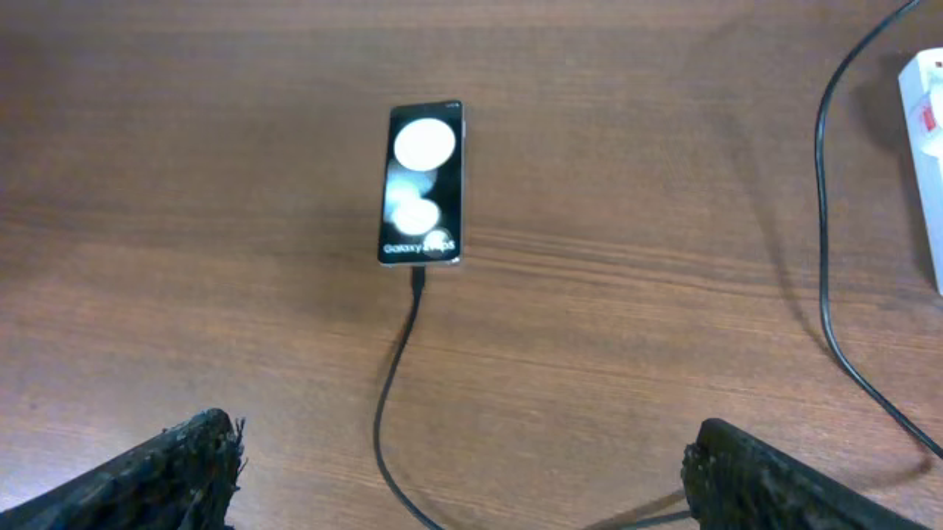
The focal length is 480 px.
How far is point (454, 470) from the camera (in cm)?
33.3
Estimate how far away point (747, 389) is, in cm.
32.6
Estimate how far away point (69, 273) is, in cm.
45.1
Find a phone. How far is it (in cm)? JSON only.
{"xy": [423, 184], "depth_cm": 42.3}
